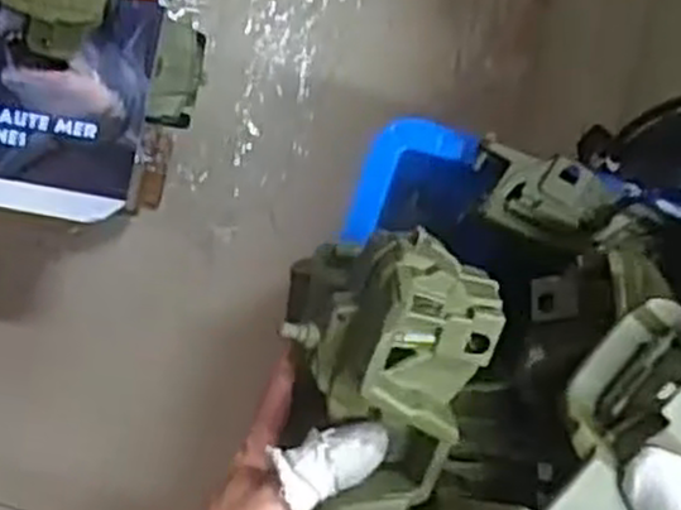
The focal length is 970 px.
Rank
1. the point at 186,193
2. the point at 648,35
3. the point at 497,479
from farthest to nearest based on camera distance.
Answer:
the point at 186,193 → the point at 648,35 → the point at 497,479

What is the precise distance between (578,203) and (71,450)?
59.4 centimetres

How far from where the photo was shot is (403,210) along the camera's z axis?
2.267ft

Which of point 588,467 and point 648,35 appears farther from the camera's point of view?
point 648,35

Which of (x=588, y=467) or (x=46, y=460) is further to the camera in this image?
(x=46, y=460)

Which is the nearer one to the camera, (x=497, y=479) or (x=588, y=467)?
(x=588, y=467)

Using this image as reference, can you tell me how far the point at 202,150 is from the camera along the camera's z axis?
91.6 centimetres

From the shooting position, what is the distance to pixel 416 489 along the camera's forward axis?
416 mm

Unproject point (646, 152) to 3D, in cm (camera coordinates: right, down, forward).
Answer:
(18.1, -6.1, 61.1)

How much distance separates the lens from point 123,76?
2.365 ft

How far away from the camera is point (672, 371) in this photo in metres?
0.397

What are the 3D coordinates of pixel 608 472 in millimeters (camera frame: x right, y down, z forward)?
(100, 82, 374)

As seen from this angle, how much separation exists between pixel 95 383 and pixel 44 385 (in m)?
0.051

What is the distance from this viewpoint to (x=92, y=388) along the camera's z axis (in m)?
0.929

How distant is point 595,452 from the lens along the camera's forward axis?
1.238 feet

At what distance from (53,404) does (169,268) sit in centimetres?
18.2

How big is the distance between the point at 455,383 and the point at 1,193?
1.451ft

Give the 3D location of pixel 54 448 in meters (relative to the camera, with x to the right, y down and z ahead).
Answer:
(-0.285, 0.194, 0.933)

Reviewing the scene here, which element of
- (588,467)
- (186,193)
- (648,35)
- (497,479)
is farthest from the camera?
(186,193)

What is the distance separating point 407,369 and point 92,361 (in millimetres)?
598

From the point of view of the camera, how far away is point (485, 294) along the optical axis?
1.329 feet

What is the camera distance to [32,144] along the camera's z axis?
72.1cm

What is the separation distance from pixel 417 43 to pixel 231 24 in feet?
0.580
